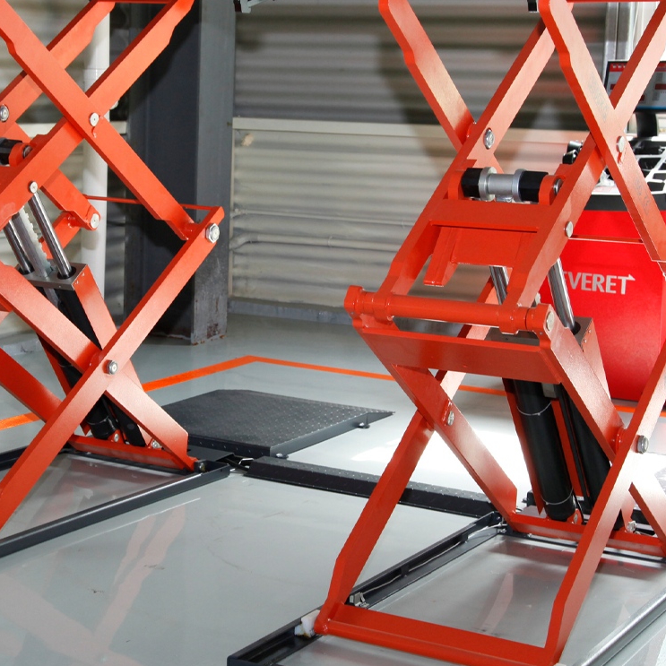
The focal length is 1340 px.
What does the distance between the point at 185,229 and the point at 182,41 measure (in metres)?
2.97

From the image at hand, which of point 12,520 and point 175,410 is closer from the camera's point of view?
point 12,520

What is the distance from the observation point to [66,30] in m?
4.23

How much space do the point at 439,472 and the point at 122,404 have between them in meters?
1.35

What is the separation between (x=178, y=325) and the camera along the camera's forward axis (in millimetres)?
7693

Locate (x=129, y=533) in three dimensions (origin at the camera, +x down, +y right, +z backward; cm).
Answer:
(66, -67, -442)

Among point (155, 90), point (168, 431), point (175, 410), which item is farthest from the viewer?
point (155, 90)

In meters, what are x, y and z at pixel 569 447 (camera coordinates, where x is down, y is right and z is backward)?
(0.35, 0.72, -4.22)

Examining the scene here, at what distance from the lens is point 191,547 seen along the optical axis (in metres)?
4.32

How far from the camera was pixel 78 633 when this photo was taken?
356 centimetres

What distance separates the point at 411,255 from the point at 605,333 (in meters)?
3.02

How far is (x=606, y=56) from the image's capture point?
24.6ft

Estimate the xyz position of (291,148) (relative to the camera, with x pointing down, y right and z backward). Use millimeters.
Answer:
(-1199, -266, -8674)

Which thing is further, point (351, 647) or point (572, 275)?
point (572, 275)

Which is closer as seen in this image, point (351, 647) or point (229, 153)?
point (351, 647)

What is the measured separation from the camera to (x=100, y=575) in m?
4.01

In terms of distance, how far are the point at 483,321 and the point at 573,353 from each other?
1.13 feet

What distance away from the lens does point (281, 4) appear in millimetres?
8591

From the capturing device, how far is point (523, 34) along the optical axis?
7940 mm

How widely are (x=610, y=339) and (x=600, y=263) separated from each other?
0.35 m

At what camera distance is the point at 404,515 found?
482cm

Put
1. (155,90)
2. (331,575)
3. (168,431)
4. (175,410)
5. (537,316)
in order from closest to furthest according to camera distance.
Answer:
(537,316) < (331,575) < (168,431) < (175,410) < (155,90)

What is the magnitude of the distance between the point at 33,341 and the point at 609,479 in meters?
4.35
